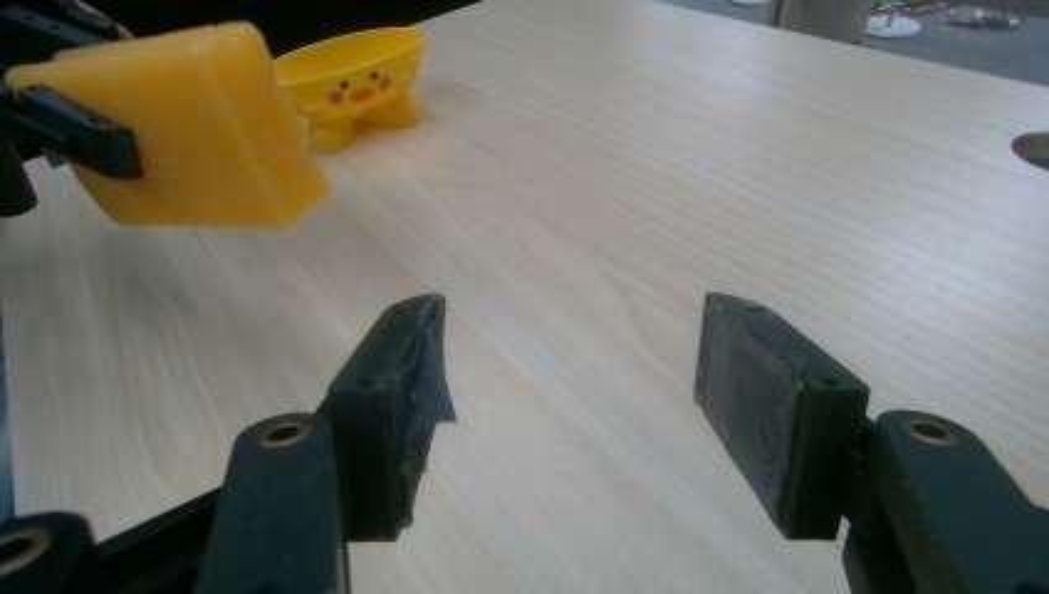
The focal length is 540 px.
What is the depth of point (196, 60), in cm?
18.0
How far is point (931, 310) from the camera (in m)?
0.24
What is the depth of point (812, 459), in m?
0.07
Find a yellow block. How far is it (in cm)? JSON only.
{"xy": [184, 85], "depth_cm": 18.5}
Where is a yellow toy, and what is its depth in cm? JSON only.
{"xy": [347, 77], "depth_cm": 35.9}
